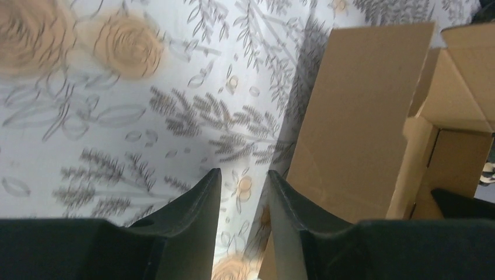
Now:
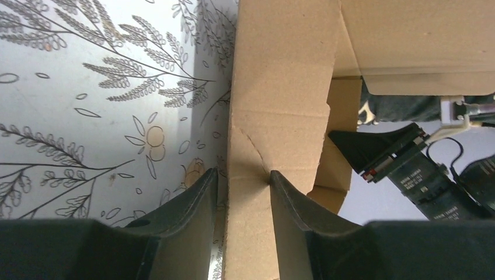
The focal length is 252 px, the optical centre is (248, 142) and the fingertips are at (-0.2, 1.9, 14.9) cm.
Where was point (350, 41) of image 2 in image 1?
[470, 93]
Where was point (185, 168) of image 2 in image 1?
[264, 207]
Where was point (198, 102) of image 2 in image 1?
[283, 159]
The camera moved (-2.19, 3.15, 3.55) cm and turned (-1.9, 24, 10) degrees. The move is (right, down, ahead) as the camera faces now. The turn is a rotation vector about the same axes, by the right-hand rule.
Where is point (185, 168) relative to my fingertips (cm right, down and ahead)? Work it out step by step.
Same point in image 1: (264, 207)
Lens distortion: small
With the camera's turn undone = (264, 207) rotated by (1.9, -24, -10) degrees = (167, 207)
Parallax in y = 207 − 168 = 39 px
Pixels from centre = 207 − 142 = 65 px
Depth = (focal length × move down − pixels from centre × move ahead) / parallax = (252 × 3.15 − 65 × 3.55) / 39 = (793.8 − 230.75) / 39 = 563.05 / 39 = 14.4 cm
Right of the camera = (x − centre x) × depth / focal length = (185 − 248) × 14.4 / 252 = -3.6 cm
Down from the camera = (y − centre y) × depth / focal length = (168 − 142) × 14.4 / 252 = 1.5 cm
From the fingertips = (right, down, depth) − fingertips = (-3.6, 1.5, 14.4) − (-0.2, 1.9, 14.9) = (-3.4, -0.4, -0.5) cm
Between the fingers? maybe
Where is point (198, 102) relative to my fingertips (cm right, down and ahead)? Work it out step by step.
Same point in image 1: (283, 159)
Lens distortion: small
With the camera's turn undone = (283, 159) rotated by (1.9, -24, -10) degrees = (178, 154)
Parallax in y = 154 − 102 = 52 px
Pixels from centre = 154 − 142 = 12 px
Depth = (focal length × move down − pixels from centre × move ahead) / parallax = (252 × 3.15 − 12 × 3.55) / 52 = (793.8 − 42.6) / 52 = 751.2 / 52 = 14.4 cm
Right of the camera = (x − centre x) × depth / focal length = (198 − 248) × 14.4 / 252 = -2.9 cm
Down from the camera = (y − centre y) × depth / focal length = (102 − 142) × 14.4 / 252 = -2.3 cm
From the fingertips = (right, down, depth) − fingertips = (-2.9, -2.3, 14.4) − (-0.2, 1.9, 14.9) = (-2.7, -4.2, -0.5) cm
Between the fingers? no
